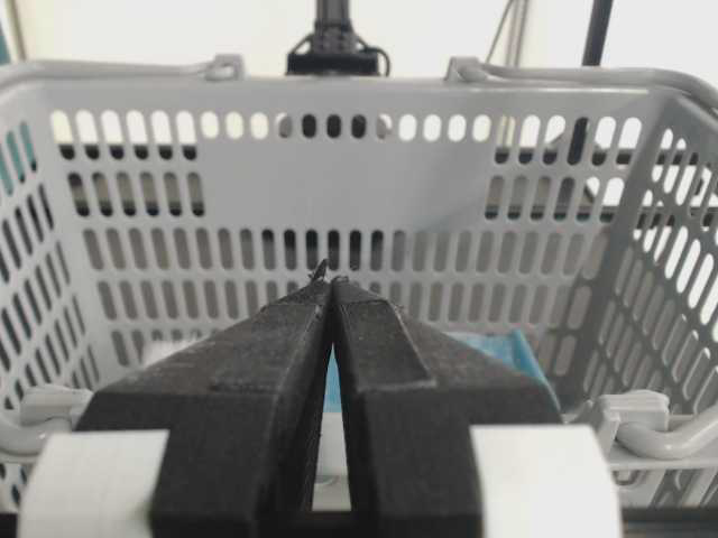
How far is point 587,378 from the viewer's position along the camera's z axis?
1.706 feet

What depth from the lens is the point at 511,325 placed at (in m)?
0.532

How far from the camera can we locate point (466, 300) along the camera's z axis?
20.24 inches

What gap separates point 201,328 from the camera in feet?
1.720

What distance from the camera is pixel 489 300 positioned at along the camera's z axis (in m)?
0.516
